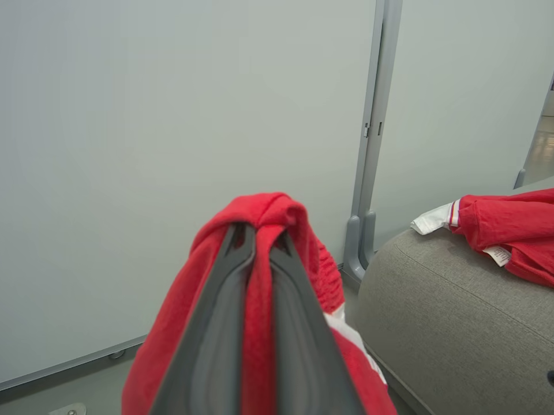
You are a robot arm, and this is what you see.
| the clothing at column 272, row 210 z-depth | 0.090m |
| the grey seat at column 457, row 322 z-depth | 0.419m |
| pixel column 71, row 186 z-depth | 0.427m |
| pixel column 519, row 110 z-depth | 1.103m |
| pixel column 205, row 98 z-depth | 0.489m |
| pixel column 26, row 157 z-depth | 0.378m |
